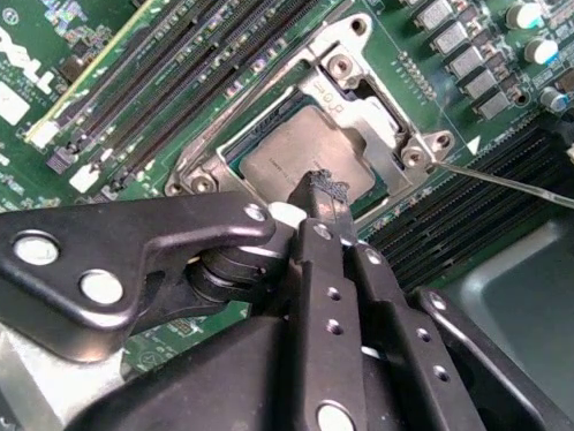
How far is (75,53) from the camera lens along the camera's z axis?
6.41 inches

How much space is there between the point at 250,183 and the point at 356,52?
0.062 m

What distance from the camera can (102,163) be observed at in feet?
0.561

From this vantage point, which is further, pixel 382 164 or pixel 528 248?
pixel 528 248

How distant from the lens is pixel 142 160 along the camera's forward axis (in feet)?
0.586

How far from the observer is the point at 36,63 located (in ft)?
0.537

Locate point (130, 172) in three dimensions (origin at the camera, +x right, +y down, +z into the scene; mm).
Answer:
(-61, -17, 179)

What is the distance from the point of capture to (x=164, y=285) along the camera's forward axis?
0.098 meters

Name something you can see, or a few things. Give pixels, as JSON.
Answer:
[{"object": "unlatched thin wire locking lever", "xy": [527, 187]}]

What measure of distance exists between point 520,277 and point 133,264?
0.178m

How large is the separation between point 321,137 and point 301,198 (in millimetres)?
30

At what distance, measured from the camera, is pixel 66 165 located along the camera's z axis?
16.3cm

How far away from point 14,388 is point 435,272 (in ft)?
0.592

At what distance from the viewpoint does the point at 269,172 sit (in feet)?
0.582

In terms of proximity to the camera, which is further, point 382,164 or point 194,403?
point 382,164

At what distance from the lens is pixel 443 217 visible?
19.4 cm

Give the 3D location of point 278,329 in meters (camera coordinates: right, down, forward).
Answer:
(-0.002, 0.021, 0.085)

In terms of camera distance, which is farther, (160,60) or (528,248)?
(528,248)
